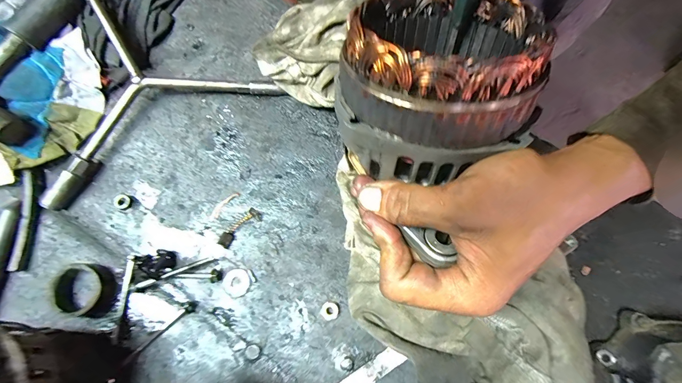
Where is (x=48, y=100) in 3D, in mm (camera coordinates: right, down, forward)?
(-261, -81, 280)

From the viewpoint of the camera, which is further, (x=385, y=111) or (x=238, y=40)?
(x=238, y=40)

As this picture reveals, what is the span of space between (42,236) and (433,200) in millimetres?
316

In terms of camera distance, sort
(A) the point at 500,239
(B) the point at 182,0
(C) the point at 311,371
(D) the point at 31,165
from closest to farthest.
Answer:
(A) the point at 500,239 → (C) the point at 311,371 → (D) the point at 31,165 → (B) the point at 182,0

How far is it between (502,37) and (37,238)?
0.388m

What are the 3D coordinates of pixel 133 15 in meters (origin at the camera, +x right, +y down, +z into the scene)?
(-0.198, -0.167, 0.299)

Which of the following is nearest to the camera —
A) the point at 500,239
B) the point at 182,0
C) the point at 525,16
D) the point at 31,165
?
the point at 500,239

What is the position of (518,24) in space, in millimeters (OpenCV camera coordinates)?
(107, -101, 190)

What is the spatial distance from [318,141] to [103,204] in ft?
0.645

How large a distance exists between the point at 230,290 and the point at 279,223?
0.065 m

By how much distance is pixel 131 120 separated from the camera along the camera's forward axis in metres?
0.291

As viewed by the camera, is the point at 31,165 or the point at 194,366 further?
the point at 31,165

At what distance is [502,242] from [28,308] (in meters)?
0.344

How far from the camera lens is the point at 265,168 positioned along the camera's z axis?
280 mm

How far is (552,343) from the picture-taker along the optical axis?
17.9cm

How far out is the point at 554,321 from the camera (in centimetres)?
18.4

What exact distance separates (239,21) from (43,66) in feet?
0.580

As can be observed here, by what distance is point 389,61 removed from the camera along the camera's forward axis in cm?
15.6

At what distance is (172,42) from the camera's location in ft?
1.035

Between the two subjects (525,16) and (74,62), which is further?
(74,62)

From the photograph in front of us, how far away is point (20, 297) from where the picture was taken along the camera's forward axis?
24.9 cm

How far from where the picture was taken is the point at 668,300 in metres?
0.244

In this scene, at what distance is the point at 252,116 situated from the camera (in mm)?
295
